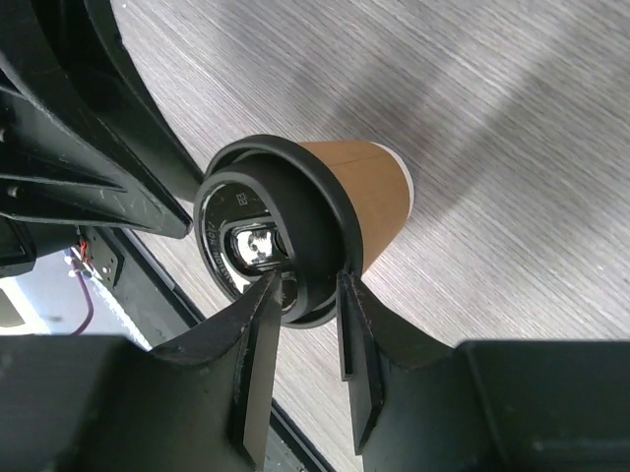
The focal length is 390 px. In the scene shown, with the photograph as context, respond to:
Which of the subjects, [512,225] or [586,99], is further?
[512,225]

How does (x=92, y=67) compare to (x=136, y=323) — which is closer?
(x=92, y=67)

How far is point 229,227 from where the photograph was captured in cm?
16.6

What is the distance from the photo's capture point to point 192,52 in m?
0.290

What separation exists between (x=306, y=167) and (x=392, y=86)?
0.315 feet

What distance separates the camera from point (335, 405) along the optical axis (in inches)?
13.00

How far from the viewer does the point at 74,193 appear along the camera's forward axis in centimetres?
17.1

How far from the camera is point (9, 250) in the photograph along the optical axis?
416mm

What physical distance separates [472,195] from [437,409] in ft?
0.590

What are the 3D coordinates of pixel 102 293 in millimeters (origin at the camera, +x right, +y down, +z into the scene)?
(-304, 83, 545)

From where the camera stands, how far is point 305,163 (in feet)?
0.481

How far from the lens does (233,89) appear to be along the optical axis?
0.911ft

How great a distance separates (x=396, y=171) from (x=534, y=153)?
65mm

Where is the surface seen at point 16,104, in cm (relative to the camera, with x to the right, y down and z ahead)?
(-11.1, -4.8, 14.1)

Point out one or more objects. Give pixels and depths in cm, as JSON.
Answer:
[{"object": "lid", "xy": [258, 237], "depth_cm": 16.2}, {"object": "cup wall", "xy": [373, 190], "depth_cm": 17.6}]

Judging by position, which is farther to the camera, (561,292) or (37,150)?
(561,292)

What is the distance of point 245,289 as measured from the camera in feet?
0.573

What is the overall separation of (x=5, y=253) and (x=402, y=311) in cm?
42.5
